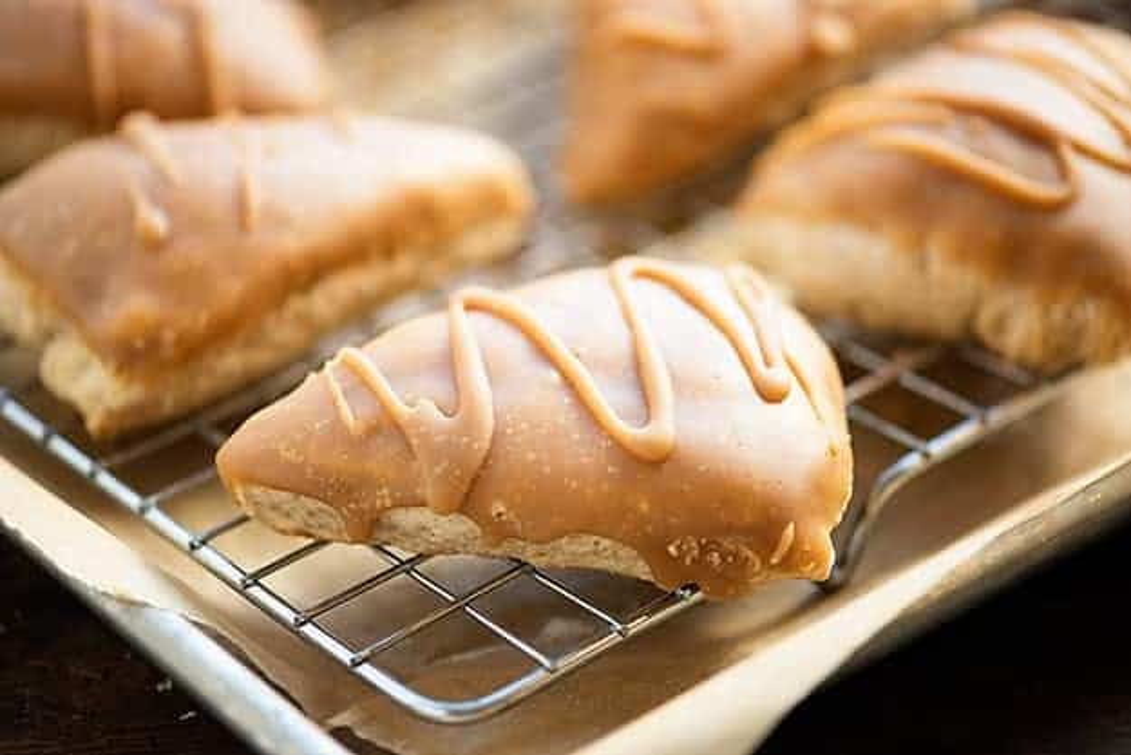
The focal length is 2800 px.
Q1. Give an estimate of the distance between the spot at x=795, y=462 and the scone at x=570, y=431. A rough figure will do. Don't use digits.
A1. three centimetres

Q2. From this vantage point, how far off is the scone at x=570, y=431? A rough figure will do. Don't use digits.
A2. thirty-nine centimetres

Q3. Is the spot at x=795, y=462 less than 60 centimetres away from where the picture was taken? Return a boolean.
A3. true

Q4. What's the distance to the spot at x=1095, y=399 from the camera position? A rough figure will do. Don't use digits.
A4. forty-seven centimetres

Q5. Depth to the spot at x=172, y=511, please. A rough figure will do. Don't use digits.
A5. forty-four centimetres

